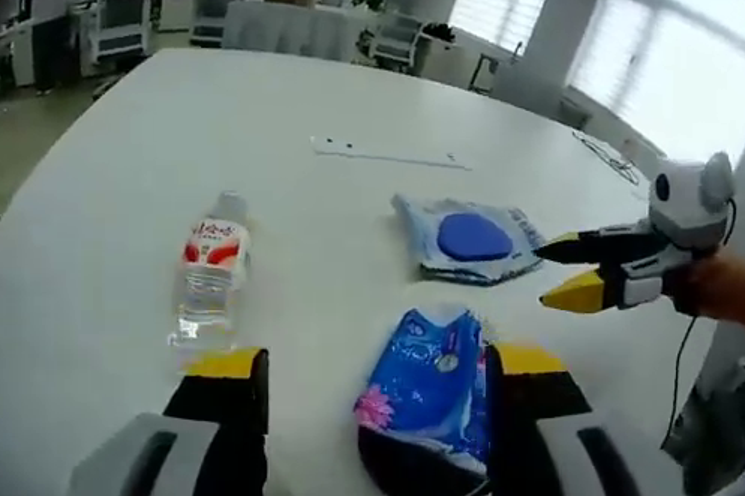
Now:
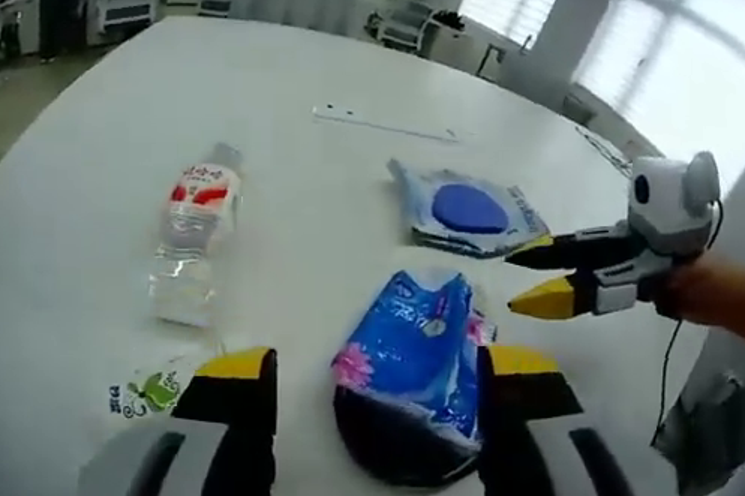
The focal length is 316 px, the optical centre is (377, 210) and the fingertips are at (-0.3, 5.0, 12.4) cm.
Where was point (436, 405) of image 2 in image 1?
[453, 439]
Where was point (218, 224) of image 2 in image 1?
[232, 281]
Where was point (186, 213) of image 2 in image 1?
[201, 274]
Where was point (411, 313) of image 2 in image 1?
[424, 351]
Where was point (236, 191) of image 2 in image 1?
[247, 247]
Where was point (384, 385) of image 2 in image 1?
[403, 424]
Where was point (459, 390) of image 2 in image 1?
[472, 420]
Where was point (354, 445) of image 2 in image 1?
[380, 481]
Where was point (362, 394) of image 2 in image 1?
[383, 435]
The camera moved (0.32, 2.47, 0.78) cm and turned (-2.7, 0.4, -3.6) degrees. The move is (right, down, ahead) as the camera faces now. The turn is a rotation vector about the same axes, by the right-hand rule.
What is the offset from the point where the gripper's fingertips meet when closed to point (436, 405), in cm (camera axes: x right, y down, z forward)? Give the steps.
Match in image 1: (453, 439)
Lens distortion: too large to triangulate
Estimated depth ≈ 14.5 cm
Right of the camera ≈ 3.2 cm
Down from the camera ≈ 10.5 cm
Offset = (right, down, depth) - fingertips = (3.2, 10.5, 14.5) - (-0.3, 5.0, 12.4) = (3.5, 5.5, 2.1) cm
Would closing now pinch that exact spot? no
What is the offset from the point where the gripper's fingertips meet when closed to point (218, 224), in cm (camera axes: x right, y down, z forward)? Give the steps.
Match in image 1: (232, 281)
Lens distortion: too large to triangulate
Estimated depth ≈ 19.8 cm
Right of the camera ≈ -11.0 cm
Down from the camera ≈ 0.9 cm
Offset = (right, down, depth) - fingertips = (-11.0, 0.9, 19.8) - (-0.3, 5.0, 12.4) = (-10.7, -4.1, 7.4) cm
Would closing now pinch that exact spot? no
